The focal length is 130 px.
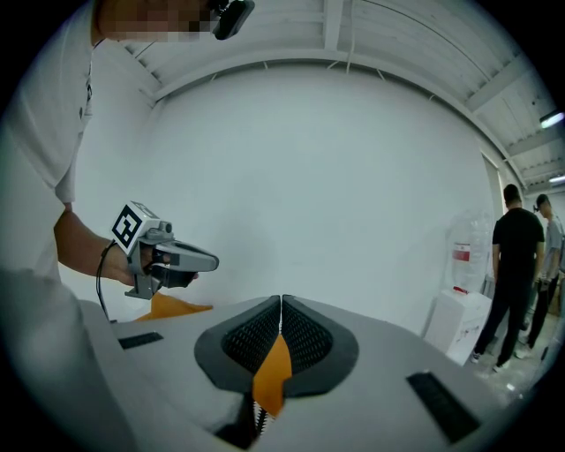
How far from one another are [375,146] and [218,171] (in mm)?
1113

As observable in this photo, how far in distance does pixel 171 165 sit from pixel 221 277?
102.2 cm

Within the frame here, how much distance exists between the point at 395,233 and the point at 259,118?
4.045 feet

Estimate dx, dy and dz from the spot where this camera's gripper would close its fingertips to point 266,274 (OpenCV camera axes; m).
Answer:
(-0.085, 0.221, 0.641)

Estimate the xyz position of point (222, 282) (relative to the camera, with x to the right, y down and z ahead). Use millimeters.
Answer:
(-381, 350, 772)

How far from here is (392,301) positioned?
2.145ft

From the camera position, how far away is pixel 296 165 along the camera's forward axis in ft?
2.555

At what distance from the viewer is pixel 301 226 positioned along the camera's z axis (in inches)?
29.51

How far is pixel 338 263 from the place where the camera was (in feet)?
2.337

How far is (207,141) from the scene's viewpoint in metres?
0.863

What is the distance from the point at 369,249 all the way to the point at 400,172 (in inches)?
23.45

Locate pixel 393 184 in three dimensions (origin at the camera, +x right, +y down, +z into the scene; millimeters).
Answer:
(735, -279, 708)

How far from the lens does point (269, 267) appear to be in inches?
29.50

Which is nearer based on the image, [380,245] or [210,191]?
[380,245]

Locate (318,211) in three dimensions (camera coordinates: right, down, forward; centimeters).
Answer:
(20.8, -9.0, 74.6)

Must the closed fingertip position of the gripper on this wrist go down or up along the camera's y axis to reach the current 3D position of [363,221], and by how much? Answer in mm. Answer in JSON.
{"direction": "up", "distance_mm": 88}

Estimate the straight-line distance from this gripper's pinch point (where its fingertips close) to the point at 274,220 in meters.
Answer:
0.668

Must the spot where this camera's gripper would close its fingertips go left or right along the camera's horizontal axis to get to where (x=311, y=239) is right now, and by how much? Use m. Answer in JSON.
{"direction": "right", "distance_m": 0.172}

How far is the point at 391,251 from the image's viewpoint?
683 millimetres

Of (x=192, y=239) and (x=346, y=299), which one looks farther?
(x=192, y=239)

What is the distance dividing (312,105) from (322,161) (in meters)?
0.529

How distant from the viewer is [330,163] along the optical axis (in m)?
0.759

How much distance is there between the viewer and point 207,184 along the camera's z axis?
0.830 metres

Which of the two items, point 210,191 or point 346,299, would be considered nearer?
point 346,299

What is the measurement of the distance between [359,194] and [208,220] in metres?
0.966
